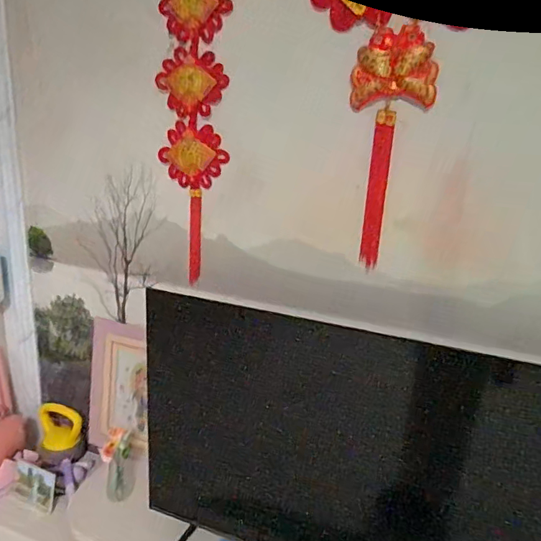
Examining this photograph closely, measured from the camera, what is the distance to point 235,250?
1.460 m

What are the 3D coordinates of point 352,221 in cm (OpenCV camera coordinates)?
(23.3, -14.1, 130.2)

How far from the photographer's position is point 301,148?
1.301m

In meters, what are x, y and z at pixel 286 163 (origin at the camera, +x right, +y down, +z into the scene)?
(0.048, -0.310, 1.331)

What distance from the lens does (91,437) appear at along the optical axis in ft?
5.725

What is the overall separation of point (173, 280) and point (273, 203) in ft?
1.411

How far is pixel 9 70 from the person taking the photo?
1.519 m

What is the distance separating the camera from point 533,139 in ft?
3.721

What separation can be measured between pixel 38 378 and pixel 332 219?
1334mm

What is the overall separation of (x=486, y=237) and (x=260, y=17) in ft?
2.788

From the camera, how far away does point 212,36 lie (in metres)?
1.268

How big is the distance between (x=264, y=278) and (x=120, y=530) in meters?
0.929

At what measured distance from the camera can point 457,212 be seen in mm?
1223

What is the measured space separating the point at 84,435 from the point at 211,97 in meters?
1.330

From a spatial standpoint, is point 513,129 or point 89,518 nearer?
point 513,129

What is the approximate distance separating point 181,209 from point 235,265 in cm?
24.6

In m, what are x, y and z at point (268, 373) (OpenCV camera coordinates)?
(-0.005, 0.333, 1.480)

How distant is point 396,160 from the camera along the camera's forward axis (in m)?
1.188

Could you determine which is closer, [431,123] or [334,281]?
[431,123]

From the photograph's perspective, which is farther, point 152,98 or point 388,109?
point 152,98

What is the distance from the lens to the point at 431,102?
112.8 centimetres

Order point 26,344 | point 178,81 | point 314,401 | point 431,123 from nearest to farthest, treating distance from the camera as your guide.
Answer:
point 431,123, point 178,81, point 314,401, point 26,344

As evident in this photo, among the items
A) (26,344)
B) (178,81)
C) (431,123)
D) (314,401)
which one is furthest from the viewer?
(26,344)
